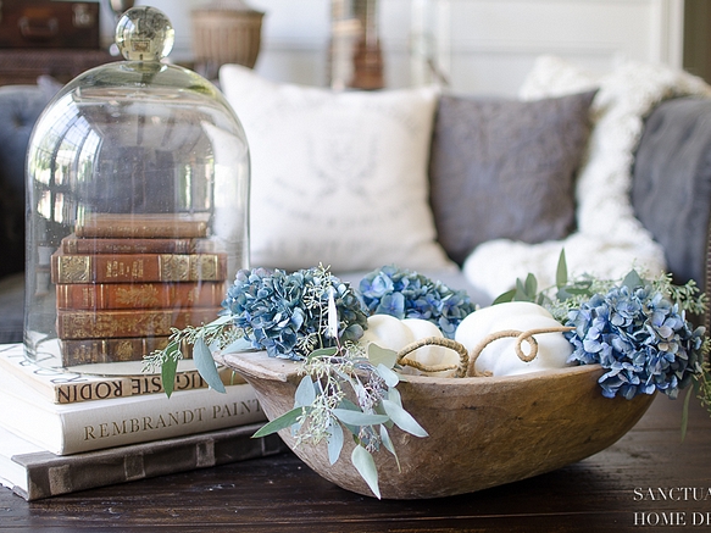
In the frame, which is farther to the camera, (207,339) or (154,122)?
(154,122)

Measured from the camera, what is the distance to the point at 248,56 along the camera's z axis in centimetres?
337

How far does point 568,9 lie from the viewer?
4168 mm

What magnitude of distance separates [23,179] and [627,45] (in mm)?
3276

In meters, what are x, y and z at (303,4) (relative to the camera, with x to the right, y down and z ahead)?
(-0.25, -1.25, 4.00)

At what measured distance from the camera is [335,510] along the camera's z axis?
0.65 metres

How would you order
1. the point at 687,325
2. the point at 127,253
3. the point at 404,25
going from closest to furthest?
the point at 687,325 < the point at 127,253 < the point at 404,25

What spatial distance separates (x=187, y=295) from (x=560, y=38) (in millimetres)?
3770

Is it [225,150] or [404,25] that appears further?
[404,25]

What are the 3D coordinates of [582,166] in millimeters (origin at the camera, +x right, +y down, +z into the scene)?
(561, -247, 2086)

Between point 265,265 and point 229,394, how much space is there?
113 centimetres

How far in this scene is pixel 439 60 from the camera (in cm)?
411

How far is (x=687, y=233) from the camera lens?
1.74 m

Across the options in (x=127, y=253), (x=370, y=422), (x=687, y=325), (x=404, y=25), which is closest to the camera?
(x=370, y=422)

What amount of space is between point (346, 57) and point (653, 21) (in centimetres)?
168

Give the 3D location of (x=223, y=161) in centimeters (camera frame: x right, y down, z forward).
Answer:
(-14, -11, 92)

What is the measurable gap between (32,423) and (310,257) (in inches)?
47.0

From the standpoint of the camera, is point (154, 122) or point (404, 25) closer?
point (154, 122)

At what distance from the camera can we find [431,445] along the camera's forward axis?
1.96 ft

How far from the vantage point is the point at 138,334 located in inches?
30.5

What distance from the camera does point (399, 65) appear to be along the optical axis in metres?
4.13

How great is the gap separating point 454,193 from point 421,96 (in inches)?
9.9

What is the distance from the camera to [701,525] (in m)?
0.62
